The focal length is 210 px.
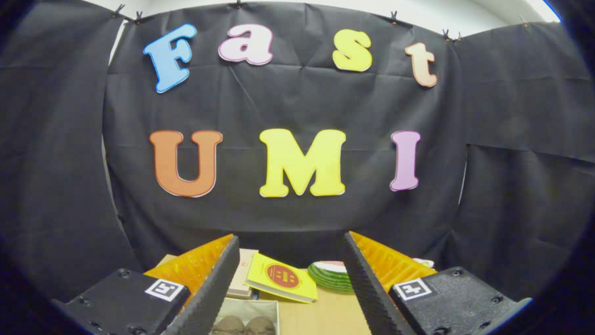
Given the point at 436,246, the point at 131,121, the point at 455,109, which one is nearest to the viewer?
the point at 131,121

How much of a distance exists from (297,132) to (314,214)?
405 mm

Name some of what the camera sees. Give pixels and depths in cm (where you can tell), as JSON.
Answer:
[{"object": "wooden table", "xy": [324, 326]}, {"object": "shallow grey tray", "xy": [271, 307], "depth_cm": 45.2}]

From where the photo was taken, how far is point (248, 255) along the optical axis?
2.540 feet

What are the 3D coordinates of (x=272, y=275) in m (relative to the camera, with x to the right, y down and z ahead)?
(-0.081, 0.426, 0.653)

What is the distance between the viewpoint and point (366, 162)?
0.903 metres

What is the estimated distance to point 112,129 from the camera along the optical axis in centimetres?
73.1

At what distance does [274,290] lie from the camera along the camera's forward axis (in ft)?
1.925

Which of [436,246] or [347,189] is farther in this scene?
[436,246]

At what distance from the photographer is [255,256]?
2.342ft

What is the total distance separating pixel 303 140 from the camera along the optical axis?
2.835ft

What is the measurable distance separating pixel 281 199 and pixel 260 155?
0.741 ft

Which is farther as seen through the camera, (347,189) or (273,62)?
(347,189)

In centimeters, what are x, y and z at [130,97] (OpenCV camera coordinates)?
(-77.6, -36.4, 72.7)

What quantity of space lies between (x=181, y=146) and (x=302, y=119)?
0.525 meters

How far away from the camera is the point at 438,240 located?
103.2 cm

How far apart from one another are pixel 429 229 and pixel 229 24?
1.581m

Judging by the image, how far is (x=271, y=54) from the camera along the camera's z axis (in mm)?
782
